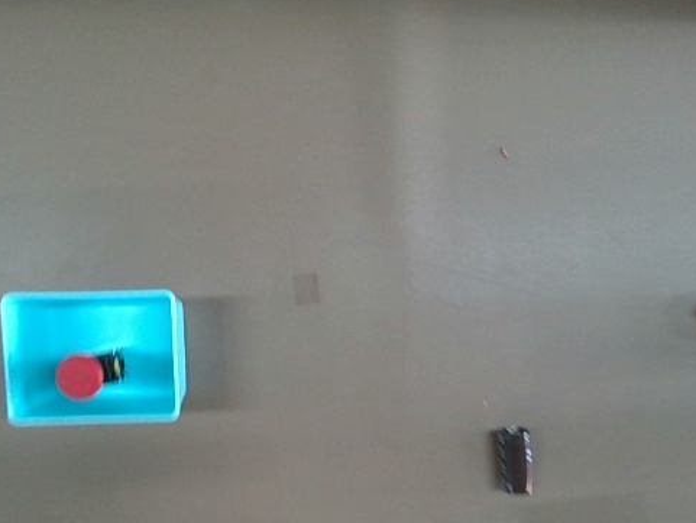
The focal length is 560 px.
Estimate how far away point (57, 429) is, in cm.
55.1
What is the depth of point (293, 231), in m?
0.541
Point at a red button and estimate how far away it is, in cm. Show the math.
Pixel: (80, 374)
Endpoints: (55, 377), (103, 377)
Size in pixels = 103 - 55 = 48 px
Physical size: about 3.9 cm
Depth = focal length * physical size / size in pixels = 560 * 3.9 / 48 = 45.5 cm
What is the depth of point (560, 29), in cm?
53.4
